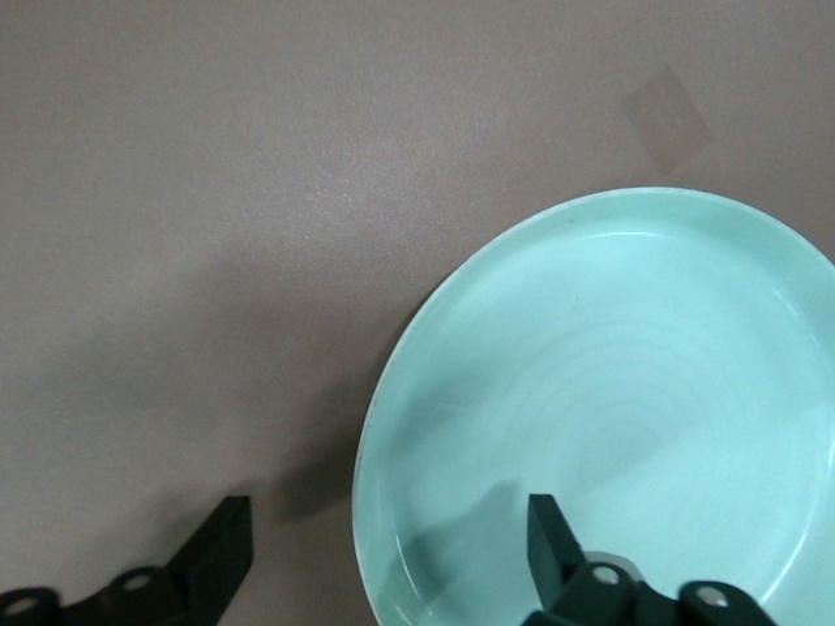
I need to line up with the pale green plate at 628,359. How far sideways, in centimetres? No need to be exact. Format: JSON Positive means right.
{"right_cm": 8}
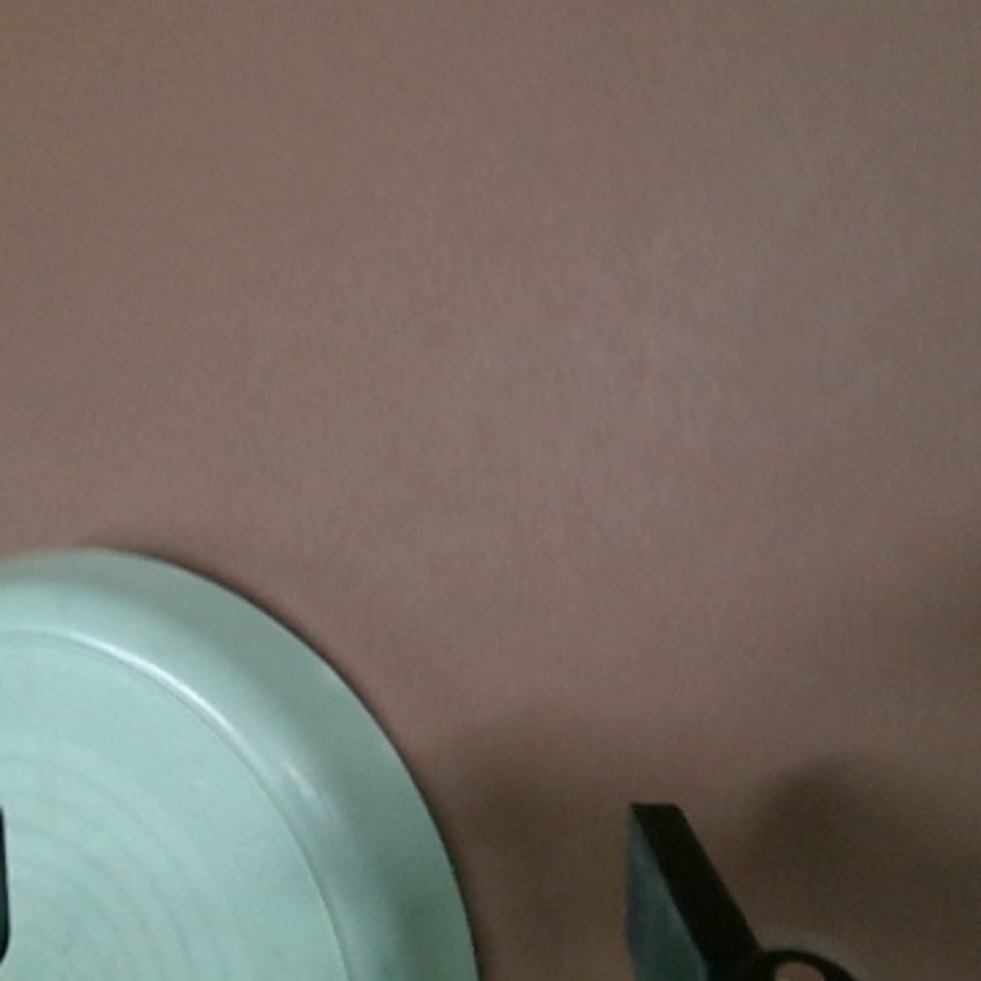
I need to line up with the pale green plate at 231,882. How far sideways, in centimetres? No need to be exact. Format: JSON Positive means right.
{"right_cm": -2}
